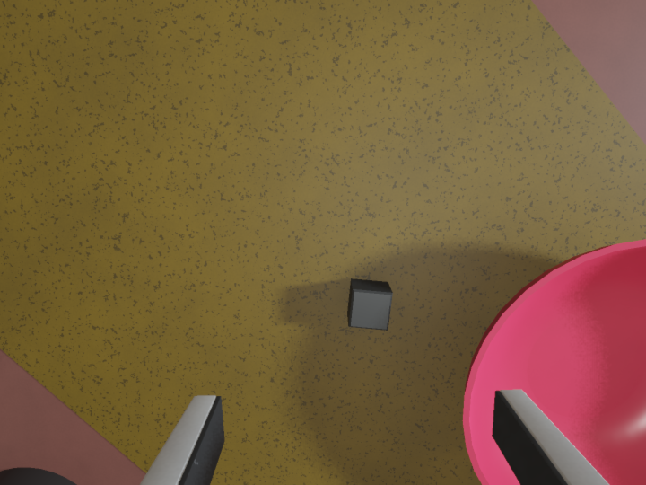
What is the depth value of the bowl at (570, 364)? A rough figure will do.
0.23 m

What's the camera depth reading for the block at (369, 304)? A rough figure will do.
0.21 m

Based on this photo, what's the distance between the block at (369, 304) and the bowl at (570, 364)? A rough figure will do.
0.12 m

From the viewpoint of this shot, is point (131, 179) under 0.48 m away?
yes

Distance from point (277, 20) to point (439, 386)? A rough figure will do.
0.21 m

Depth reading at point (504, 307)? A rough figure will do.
0.19 m

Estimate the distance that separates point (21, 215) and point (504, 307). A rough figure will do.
0.25 m

